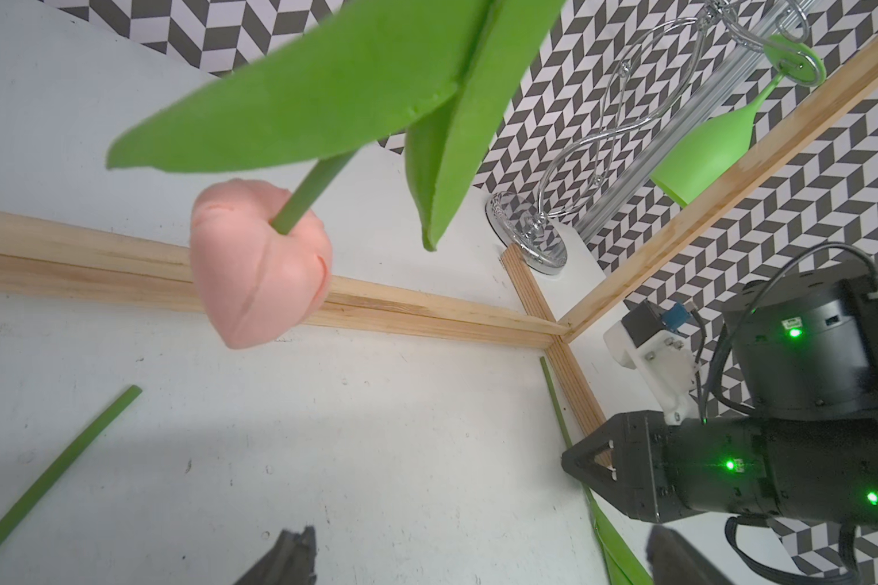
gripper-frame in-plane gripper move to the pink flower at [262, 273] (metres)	left 0.05 and up 0.05
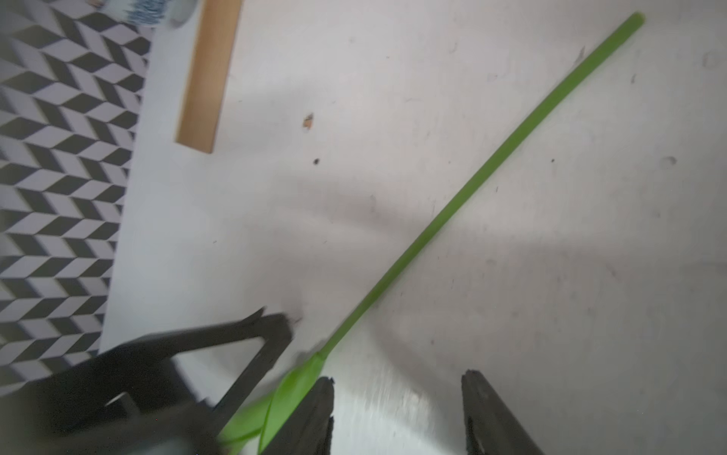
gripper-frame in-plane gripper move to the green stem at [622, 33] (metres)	right 0.08 and up 0.11
